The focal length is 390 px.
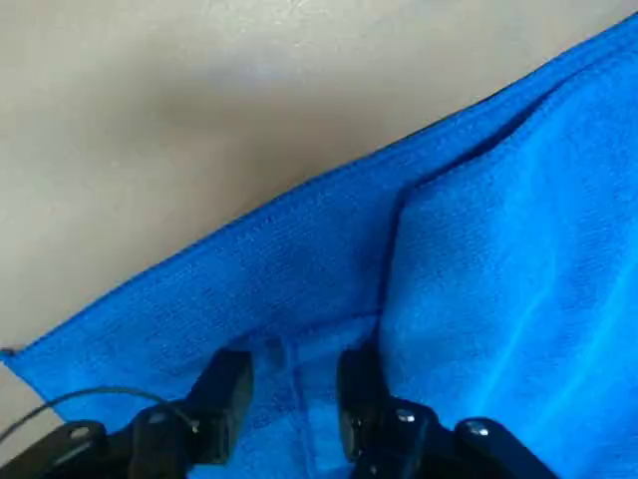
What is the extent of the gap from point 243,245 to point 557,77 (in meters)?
0.130

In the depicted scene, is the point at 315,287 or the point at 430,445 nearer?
the point at 430,445

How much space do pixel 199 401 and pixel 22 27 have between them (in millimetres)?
124

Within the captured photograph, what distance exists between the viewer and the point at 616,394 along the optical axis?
0.655ft

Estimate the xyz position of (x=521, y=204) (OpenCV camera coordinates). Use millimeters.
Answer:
(73, -14, 140)

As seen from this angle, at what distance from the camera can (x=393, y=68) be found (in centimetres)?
13.3

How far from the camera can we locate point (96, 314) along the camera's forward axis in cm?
15.1

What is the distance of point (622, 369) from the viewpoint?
194mm

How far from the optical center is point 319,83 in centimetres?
13.2

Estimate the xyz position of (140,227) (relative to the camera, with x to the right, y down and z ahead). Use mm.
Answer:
(-68, -6, 143)

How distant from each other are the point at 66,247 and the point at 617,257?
22.0 cm

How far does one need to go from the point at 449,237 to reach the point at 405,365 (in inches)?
2.30

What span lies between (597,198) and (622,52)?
0.171 ft

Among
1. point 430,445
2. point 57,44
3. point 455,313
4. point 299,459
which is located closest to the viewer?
point 430,445

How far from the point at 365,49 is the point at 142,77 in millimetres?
75

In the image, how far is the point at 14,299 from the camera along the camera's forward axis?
0.484 feet

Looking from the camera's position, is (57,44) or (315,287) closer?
(57,44)

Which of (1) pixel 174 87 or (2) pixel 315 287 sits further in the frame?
(2) pixel 315 287

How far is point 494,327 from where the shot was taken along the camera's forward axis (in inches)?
5.97

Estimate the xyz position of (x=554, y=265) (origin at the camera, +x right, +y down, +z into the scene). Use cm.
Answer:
(9.6, 0.9, 15.9)

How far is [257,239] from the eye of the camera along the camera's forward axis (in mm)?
147

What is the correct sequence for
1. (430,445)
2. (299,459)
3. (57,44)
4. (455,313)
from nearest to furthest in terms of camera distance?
(430,445)
(57,44)
(455,313)
(299,459)

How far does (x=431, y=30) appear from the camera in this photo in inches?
5.12
